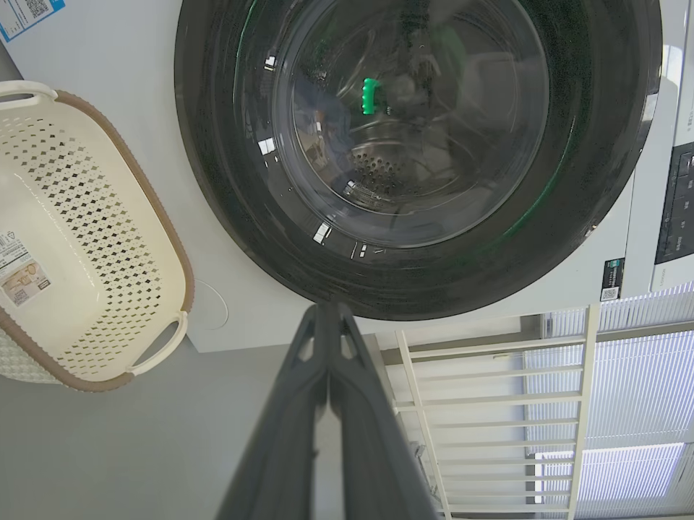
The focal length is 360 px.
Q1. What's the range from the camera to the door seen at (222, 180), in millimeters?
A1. 390 millimeters

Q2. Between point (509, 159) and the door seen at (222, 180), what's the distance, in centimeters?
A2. 31 centimeters

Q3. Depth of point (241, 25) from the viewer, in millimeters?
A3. 320 millimeters

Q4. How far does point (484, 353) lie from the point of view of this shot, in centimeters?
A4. 161 centimeters

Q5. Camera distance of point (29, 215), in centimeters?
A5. 40 centimeters

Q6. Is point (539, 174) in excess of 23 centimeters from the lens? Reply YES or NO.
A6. YES

